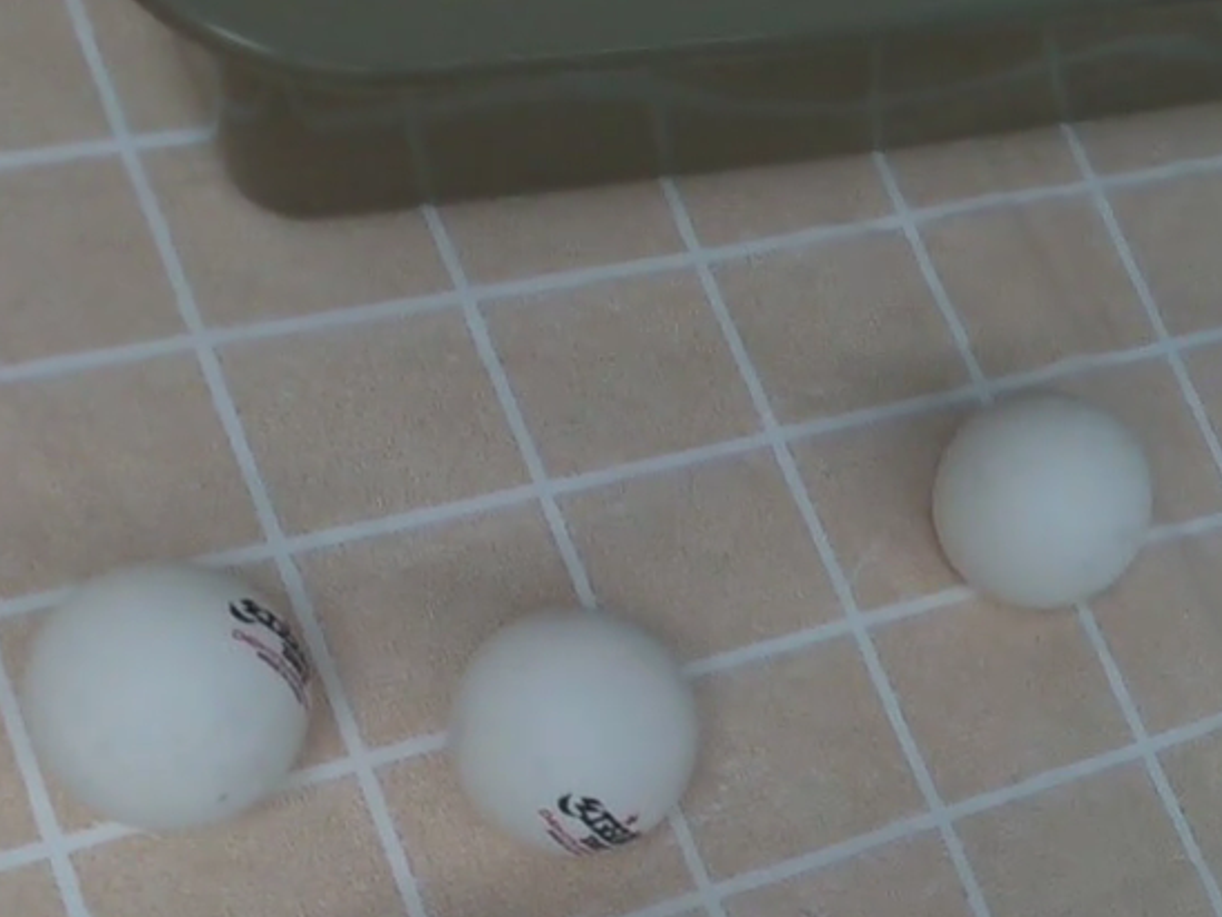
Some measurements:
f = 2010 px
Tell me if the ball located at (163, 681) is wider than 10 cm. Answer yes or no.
no
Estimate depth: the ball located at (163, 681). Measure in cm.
The estimated depth of the ball located at (163, 681) from the camera is 28.8 cm.
